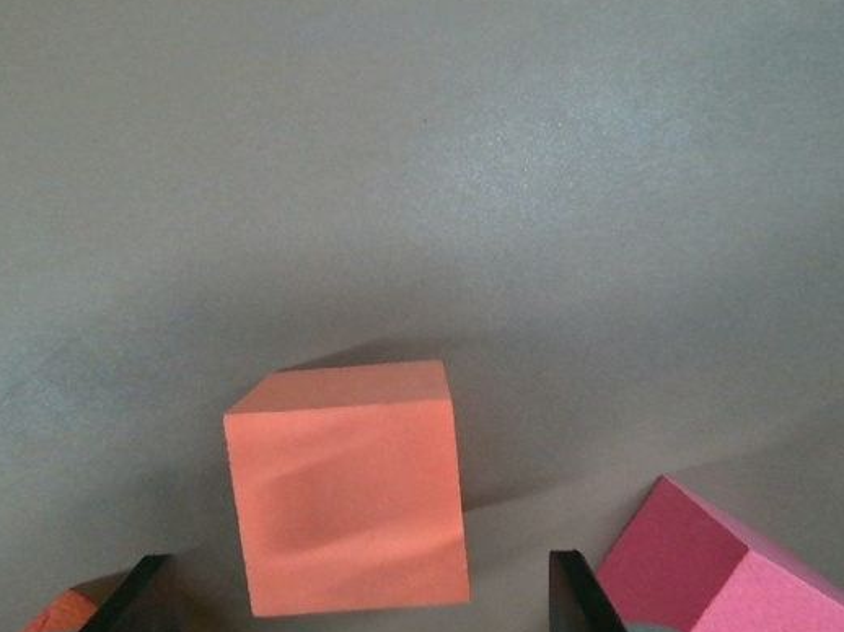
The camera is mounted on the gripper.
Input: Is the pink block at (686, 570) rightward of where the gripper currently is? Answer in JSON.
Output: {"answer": true}
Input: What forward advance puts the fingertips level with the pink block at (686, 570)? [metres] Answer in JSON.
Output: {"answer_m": 0.028}
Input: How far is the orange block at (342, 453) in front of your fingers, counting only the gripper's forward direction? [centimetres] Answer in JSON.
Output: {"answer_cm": 1.3}
